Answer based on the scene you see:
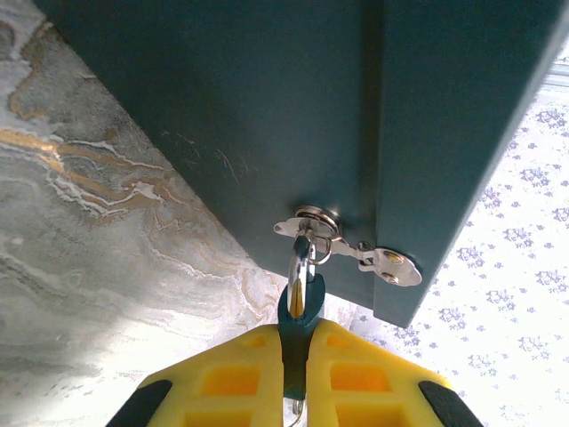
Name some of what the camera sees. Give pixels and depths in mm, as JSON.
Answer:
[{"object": "hasp", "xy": [360, 254], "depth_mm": 97}, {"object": "teal padlock", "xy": [301, 311], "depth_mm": 83}]

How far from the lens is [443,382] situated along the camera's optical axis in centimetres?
6.3

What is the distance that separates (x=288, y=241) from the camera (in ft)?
0.40

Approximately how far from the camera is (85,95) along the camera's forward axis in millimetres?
71

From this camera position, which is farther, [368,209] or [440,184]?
[368,209]

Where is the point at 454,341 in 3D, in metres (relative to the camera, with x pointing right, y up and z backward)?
(0.294, -0.218, -0.591)

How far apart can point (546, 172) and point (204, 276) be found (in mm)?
707

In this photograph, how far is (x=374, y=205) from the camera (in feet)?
0.26

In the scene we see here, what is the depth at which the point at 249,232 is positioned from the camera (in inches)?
5.17

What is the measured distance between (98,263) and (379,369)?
0.07m

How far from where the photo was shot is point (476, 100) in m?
0.04

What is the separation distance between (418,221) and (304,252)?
0.092 ft

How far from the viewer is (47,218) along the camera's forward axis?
0.07 meters

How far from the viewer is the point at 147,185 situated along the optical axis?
3.69 inches

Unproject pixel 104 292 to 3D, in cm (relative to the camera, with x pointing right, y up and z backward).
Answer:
(-4.7, -2.1, -9.1)

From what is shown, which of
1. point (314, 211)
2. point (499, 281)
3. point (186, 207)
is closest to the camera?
point (314, 211)

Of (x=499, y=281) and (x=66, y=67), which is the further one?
(x=499, y=281)

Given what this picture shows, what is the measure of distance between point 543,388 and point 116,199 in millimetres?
696
